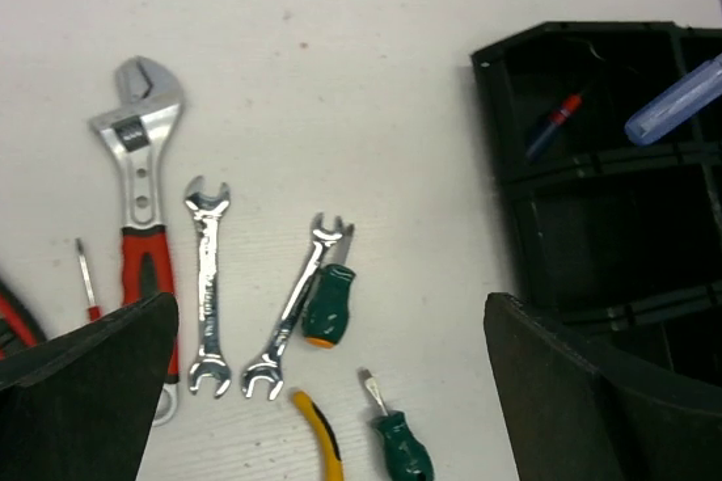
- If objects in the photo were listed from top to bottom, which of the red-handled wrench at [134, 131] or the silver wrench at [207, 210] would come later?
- the silver wrench
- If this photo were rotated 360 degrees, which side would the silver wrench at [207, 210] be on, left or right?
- left
